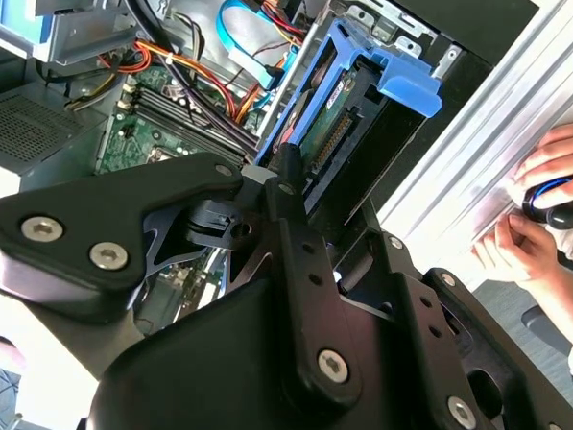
**Depth of point (x=393, y=318) from the viewer?**
Approx. 0.094 m

**Which of these two is further from the camera: point (x=425, y=196), point (x=283, y=392)?**
Point (x=425, y=196)

**Which of point (x=166, y=219) and point (x=290, y=88) is at the greater distance from the camera?**
Point (x=290, y=88)

**Are the camera and point (x=87, y=393) separated by more than 0.2 m? (Y/N)**
N

**What's the distance from my viewpoint to point (x=108, y=329)?**
Approx. 0.069 m

